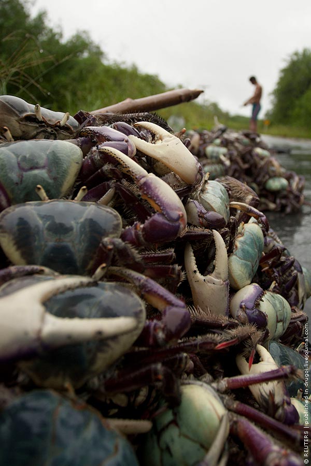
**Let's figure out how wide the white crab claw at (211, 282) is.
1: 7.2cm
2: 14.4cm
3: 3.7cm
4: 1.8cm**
3

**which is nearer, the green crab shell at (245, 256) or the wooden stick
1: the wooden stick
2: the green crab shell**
2

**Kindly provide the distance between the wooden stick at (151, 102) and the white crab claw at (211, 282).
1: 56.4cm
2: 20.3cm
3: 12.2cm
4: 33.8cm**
4

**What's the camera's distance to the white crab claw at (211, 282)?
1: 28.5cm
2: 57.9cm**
2

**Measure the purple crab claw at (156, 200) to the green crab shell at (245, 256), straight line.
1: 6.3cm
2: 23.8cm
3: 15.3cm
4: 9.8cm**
3

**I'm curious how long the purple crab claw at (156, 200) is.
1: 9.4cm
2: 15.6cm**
1

